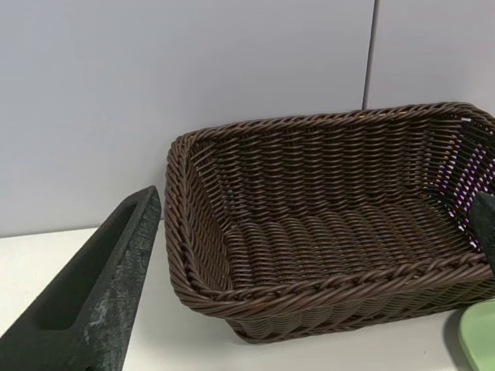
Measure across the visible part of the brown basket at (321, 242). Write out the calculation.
Physical size ≈ 18.7 cm
Opposite edges: (367, 110), (397, 319)
Size in pixels = √((397 − 367)² + (319 − 110)²) = 211 px
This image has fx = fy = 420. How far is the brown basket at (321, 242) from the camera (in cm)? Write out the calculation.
Distance = focal length × physical size ÷ size in pixels = 420 × 18.7 ÷ 211 = 37.2 cm
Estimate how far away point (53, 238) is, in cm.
42.6
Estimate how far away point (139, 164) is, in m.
0.401
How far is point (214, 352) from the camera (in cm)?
32.8
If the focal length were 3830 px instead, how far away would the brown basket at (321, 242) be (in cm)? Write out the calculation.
Distance = focal length × physical size ÷ size in pixels = 3830 × 18.7 ÷ 211 = 339.4 cm
